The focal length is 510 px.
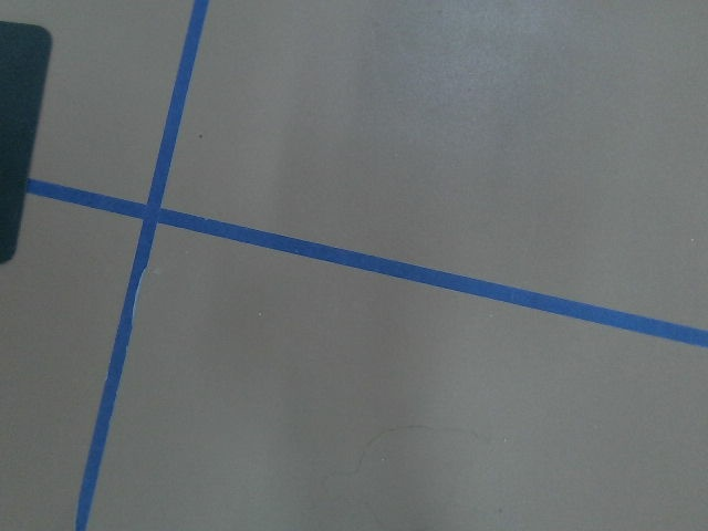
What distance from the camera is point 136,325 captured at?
1.121 ft

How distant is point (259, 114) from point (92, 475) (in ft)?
0.876

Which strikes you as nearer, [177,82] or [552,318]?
[552,318]

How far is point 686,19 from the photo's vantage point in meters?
0.311

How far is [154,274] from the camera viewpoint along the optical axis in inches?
13.42

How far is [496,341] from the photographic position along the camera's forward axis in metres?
0.321

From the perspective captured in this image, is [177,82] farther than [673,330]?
Yes

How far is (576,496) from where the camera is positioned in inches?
12.46

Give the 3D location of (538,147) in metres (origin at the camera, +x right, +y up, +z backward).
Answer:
(0.115, 0.073, -0.319)

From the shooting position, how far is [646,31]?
0.313m

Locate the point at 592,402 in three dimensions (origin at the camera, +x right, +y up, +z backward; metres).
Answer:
(0.147, -0.086, -0.316)

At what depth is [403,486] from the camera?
1.070ft

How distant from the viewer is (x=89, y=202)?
0.345 metres

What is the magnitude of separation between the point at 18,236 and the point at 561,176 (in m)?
0.363

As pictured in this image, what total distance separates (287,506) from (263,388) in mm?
78

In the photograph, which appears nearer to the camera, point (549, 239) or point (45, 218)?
point (549, 239)

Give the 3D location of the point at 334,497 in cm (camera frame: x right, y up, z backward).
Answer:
(-1.3, -15.1, -33.0)

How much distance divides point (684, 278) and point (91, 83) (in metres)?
0.403

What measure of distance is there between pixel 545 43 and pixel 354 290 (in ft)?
0.643

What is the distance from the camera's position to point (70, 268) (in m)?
0.346

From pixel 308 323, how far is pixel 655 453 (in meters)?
0.229
